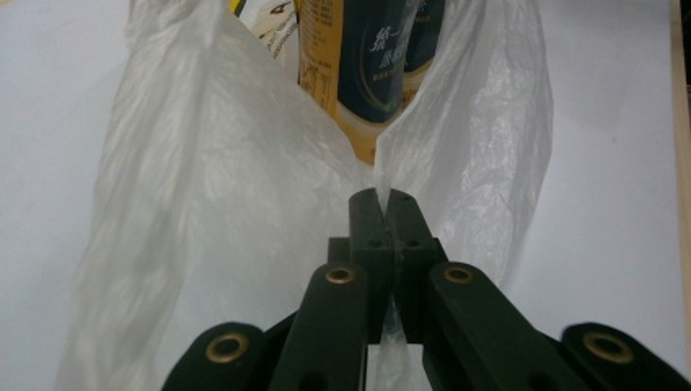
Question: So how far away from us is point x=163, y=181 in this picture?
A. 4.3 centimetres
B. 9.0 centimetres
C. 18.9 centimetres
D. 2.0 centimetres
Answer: C

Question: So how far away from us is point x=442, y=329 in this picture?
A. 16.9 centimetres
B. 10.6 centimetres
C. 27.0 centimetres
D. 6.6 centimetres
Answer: D

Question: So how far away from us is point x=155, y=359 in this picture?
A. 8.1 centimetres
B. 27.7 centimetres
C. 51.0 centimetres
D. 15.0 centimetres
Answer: D

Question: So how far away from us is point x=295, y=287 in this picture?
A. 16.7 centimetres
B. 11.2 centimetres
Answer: A

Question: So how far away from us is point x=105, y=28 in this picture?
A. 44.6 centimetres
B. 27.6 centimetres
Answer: B

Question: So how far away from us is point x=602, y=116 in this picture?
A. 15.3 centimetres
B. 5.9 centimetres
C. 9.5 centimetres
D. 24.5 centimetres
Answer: D

